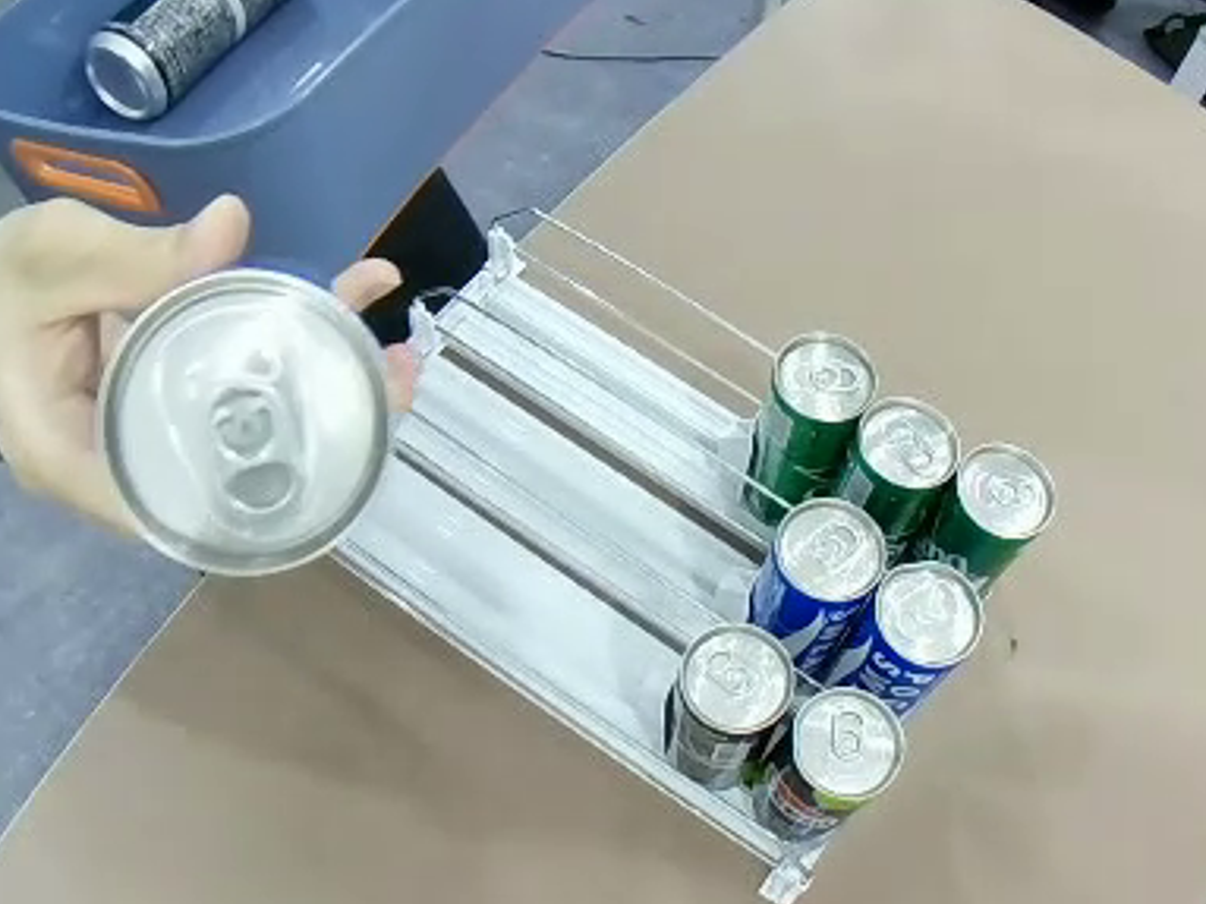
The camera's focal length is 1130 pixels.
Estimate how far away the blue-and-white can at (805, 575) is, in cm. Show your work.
True size ≈ 4.7 cm
Opposite edges: (769, 554), (859, 607)
Apparent size = sqrt((859 - 769)^2 + (607 - 554)^2) = 104 px
Depth = focal length * true size / apparent size = 1130 * 4.7 / 104 = 51.1 cm
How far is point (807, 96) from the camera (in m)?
0.807
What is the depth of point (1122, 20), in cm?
227.9
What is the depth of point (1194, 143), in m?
0.864
